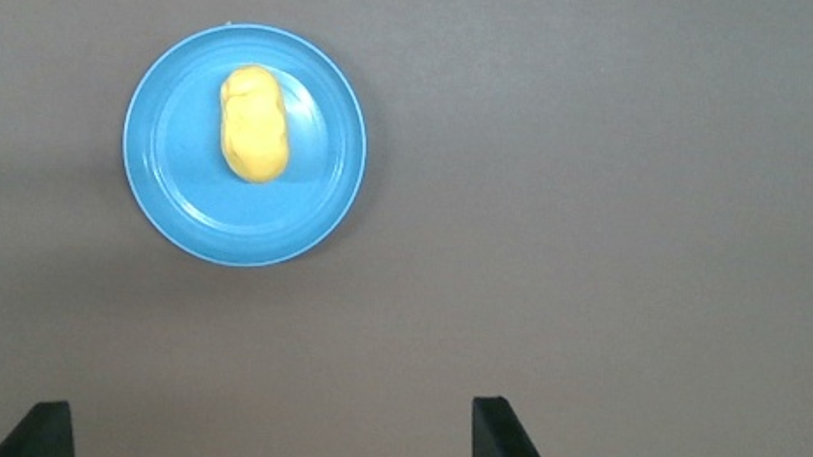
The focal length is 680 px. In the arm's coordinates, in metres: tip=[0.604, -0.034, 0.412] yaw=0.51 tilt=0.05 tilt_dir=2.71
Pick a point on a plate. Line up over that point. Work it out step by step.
Plate: pixel (325, 189)
Going straight down, the gripper lands at: (313, 196)
Offset right in the picture ~ 0.010 m
Offset up in the picture ~ 0.006 m
Picture right, in the arm's axes = (cos(yaw), sin(yaw)) = (cos(0.51), sin(0.51)) = (0.873, 0.488)
Picture up, in the arm's axes = (-sin(yaw), cos(yaw)) = (-0.488, 0.873)
Move = offset right * picture right + offset up * picture up = 0.010 * (0.873, 0.488) + 0.006 * (-0.488, 0.873) = (0.006, 0.010) m
Goal = tip + move = (0.604, -0.034) + (0.006, 0.010) = (0.610, -0.024) m
Length of the move = sqrt(0.006**2 + 0.010**2) = 0.012 m
Lined up to begin with (within 0.02 m)? 0.012 < 0.02, so yes
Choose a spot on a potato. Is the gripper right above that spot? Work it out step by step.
Potato: pixel (256, 125)
Going straight down, the gripper lands at: (313, 196)
Offset right in the picture ~ -0.041 m
Offset up in the picture ~ 0.061 m
Picture right, in the arm's axes = (cos(yaw), sin(yaw)) = (cos(0.51), sin(0.51)) = (0.873, 0.488)
Picture up, in the arm's axes = (-sin(yaw), cos(yaw)) = (-0.488, 0.873)
Move = offset right * picture right + offset up * picture up = -0.041 * (0.873, 0.488) + 0.061 * (-0.488, 0.873) = (-0.066, 0.033) m
Goal = tip + move = (0.604, -0.034) + (-0.066, 0.033) = (0.538, -0.001) m
Length of the move = sqrt((-0.066)**2 + 0.033**2) = 0.074 m
Lined up (within 0.02 m)? 0.074 >= 0.02, so no
